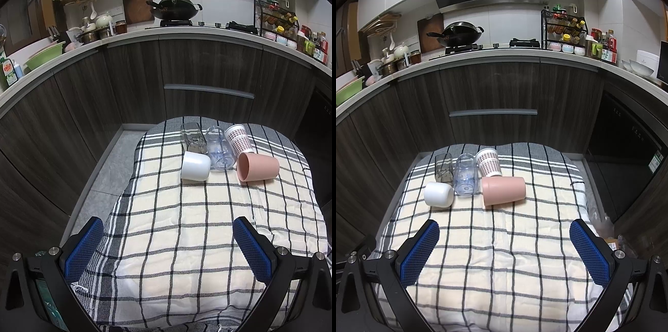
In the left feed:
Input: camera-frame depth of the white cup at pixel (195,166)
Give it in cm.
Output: 34.6 centimeters
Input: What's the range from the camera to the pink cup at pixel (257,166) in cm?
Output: 32.7 centimeters
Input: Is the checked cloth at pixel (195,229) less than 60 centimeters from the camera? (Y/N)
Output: Y
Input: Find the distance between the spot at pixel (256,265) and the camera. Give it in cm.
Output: 6.3 centimeters
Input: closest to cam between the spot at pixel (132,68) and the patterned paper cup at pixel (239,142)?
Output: The patterned paper cup at pixel (239,142)
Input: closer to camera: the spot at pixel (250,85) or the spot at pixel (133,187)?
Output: The spot at pixel (133,187)
